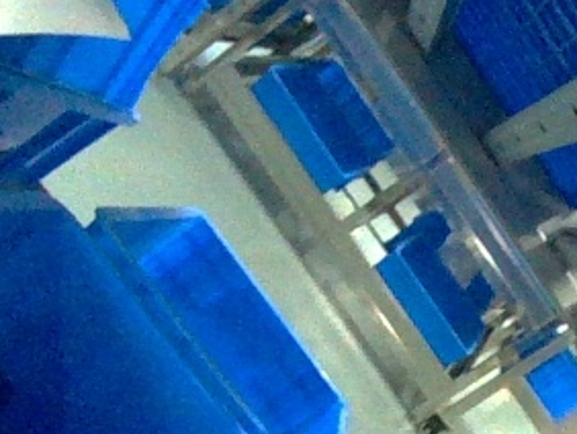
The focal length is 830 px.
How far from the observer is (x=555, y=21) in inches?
24.34

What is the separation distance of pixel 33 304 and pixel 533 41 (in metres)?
0.452

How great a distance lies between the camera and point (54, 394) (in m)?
0.644

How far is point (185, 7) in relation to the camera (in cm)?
94.2

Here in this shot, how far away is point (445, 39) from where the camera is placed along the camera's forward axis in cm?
96.0

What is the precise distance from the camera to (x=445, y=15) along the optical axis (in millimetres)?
793

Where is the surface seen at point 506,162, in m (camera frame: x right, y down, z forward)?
(0.239, -0.060, 0.900)

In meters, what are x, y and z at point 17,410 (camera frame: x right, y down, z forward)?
(-0.200, 0.147, 0.645)

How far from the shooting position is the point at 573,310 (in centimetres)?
95.7

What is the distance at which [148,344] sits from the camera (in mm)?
637

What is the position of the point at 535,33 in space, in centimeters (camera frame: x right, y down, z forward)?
(20.5, -15.3, 68.8)

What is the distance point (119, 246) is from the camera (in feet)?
2.240

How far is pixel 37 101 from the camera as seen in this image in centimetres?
80.3
